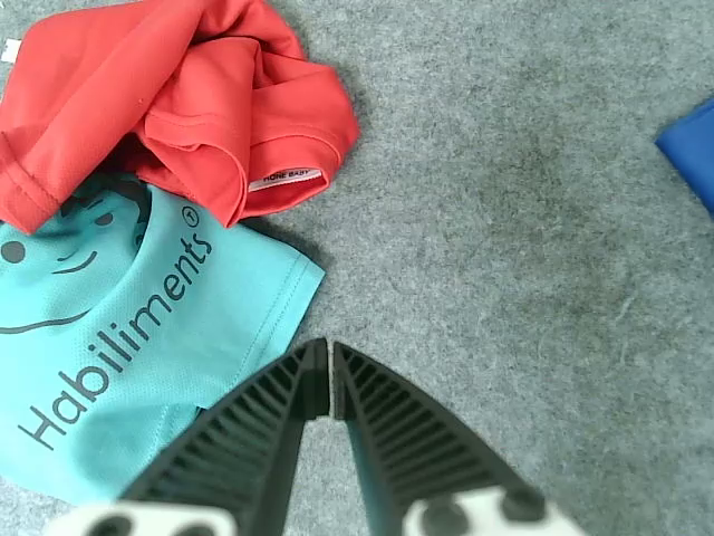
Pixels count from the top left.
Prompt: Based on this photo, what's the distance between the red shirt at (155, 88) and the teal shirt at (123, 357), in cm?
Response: 12.6 cm

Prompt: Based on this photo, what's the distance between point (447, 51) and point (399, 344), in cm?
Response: 16.8 cm

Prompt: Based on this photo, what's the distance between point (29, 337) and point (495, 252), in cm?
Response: 22.6 cm

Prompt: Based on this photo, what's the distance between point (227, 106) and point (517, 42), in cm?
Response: 16.6 cm

